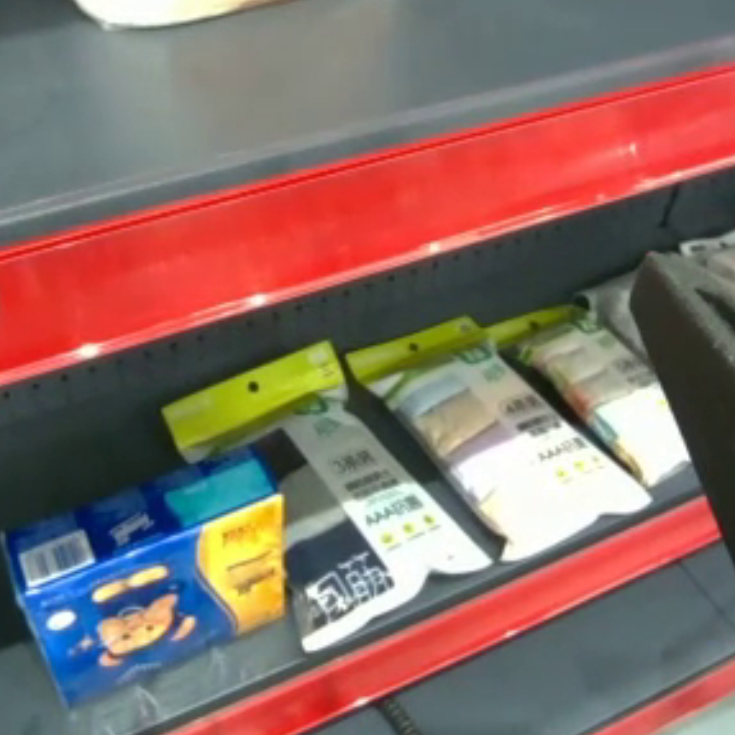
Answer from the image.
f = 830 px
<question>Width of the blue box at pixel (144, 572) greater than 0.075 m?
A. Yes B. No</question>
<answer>A</answer>
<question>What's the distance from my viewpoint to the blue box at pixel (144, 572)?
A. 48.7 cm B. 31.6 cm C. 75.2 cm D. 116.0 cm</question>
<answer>A</answer>
